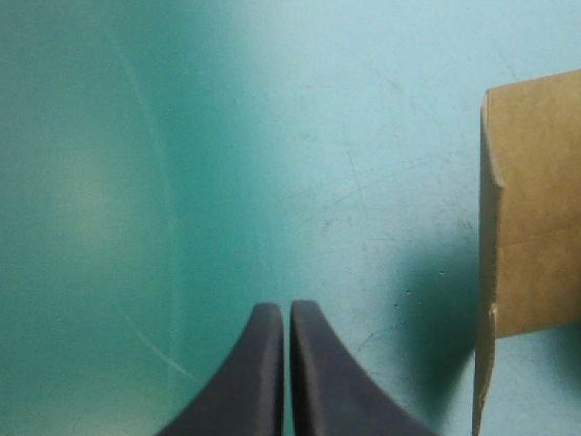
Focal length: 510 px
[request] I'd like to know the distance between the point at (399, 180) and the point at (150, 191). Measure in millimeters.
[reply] 203 mm
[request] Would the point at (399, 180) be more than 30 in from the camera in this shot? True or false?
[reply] False
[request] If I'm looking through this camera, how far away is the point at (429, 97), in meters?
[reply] 0.438 m
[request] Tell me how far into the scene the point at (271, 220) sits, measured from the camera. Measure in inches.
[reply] 15.9 in
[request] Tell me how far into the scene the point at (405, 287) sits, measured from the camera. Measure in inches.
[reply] 15.0 in
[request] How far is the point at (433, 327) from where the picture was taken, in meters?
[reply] 0.369 m
